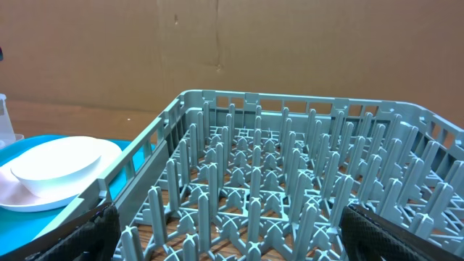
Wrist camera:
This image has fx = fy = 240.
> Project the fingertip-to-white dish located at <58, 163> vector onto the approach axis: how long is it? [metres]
0.220 m
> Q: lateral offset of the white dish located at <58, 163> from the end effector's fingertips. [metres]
0.256 m to the left
